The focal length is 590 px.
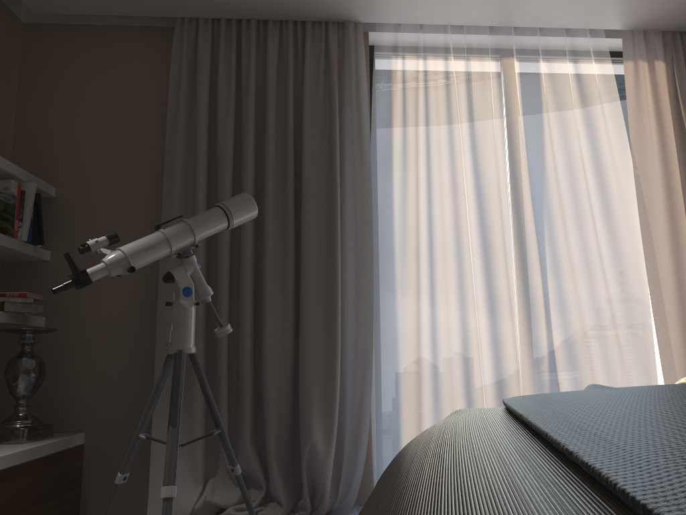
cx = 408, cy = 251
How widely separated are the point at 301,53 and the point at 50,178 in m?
1.44

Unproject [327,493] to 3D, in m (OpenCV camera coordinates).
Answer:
(-0.35, 1.07, 2.60)

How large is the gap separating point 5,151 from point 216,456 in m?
1.86

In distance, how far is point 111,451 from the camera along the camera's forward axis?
9.18 ft

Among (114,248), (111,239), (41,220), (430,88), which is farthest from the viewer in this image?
(430,88)

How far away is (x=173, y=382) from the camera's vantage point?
83.2 inches

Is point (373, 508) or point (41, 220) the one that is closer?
point (373, 508)

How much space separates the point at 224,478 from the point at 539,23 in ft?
9.33

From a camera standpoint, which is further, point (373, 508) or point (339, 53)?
point (339, 53)

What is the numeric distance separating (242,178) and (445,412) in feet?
5.05

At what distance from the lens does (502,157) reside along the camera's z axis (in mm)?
3242

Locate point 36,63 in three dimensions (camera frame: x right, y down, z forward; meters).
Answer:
(-1.95, -0.99, 3.10)

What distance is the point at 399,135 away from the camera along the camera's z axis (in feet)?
10.4

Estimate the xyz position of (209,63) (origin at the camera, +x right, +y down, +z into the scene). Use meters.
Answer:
(-1.03, -0.98, 3.07)

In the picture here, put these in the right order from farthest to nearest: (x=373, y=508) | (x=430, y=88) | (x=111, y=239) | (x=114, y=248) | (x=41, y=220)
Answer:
(x=430, y=88) > (x=114, y=248) > (x=41, y=220) > (x=111, y=239) > (x=373, y=508)

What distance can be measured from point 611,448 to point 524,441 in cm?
24

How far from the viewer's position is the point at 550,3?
308cm

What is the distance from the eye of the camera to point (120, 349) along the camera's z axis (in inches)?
114

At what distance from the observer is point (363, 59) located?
318cm

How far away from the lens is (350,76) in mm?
3121

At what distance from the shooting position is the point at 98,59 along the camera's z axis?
313 centimetres

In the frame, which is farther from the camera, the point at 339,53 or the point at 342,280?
the point at 339,53

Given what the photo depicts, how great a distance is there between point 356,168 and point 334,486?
1.54m
